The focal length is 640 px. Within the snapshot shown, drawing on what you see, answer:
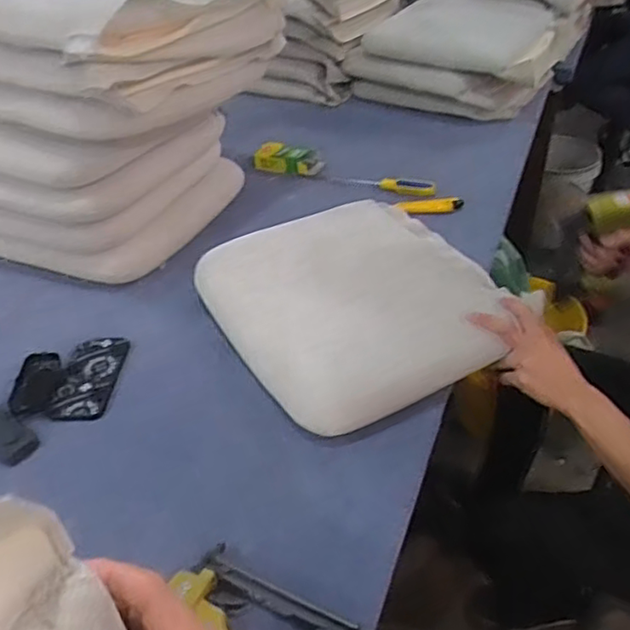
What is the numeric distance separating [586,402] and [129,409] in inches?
24.73

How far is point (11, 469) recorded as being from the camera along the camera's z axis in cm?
83.2

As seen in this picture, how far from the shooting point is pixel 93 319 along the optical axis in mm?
1089

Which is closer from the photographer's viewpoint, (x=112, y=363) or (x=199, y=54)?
(x=112, y=363)

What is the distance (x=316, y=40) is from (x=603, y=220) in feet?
3.677

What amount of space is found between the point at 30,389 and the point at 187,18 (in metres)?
0.642

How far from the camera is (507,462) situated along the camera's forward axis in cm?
149.0

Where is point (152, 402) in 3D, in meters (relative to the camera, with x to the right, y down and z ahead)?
(-0.231, 0.124, 0.911)

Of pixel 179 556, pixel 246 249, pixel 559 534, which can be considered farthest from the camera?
pixel 559 534

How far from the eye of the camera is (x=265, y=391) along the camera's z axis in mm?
916

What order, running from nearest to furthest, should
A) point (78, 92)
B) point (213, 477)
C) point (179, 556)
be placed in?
1. point (179, 556)
2. point (213, 477)
3. point (78, 92)

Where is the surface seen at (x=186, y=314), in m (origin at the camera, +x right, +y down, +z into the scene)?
(-0.216, -0.001, 1.073)

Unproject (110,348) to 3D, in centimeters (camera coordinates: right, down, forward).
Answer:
(-32.4, 5.3, 101.2)

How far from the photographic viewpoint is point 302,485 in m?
0.793

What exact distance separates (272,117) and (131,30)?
0.805m

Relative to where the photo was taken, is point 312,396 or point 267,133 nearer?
point 312,396

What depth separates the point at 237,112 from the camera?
1.767m

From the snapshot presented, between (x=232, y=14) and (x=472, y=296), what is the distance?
0.655 metres

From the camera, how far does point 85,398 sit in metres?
0.925

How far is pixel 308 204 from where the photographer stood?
1.426 m

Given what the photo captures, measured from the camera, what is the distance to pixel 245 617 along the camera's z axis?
65.9cm

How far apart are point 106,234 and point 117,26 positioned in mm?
343

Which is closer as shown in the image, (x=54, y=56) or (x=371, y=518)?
(x=371, y=518)
